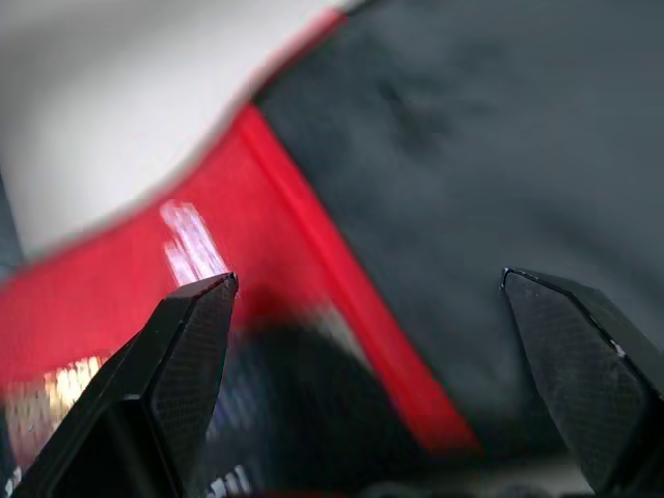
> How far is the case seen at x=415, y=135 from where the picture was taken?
13.0 centimeters, roughly.
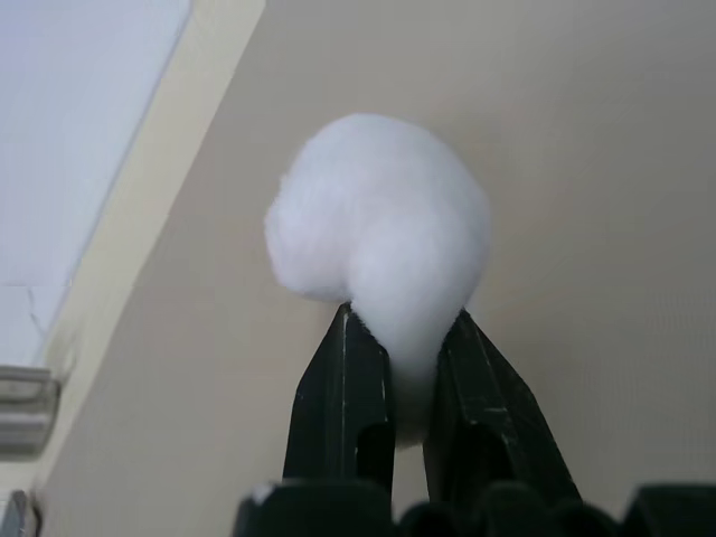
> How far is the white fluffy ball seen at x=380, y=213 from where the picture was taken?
7.0 centimeters, roughly.
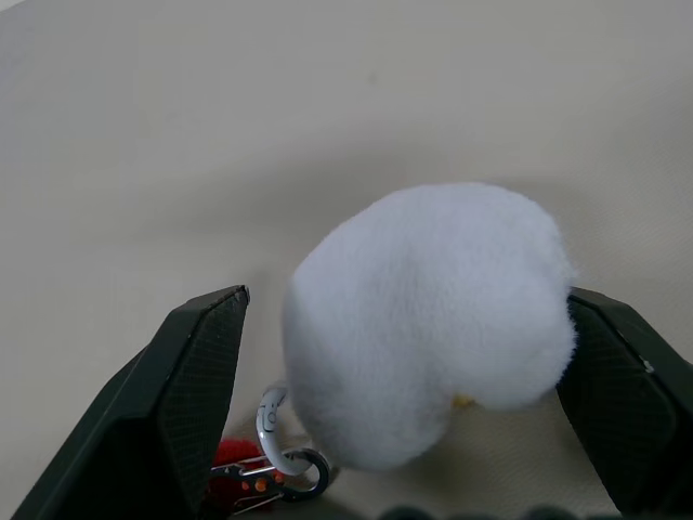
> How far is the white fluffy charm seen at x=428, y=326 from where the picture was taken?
7.2 centimeters, roughly.
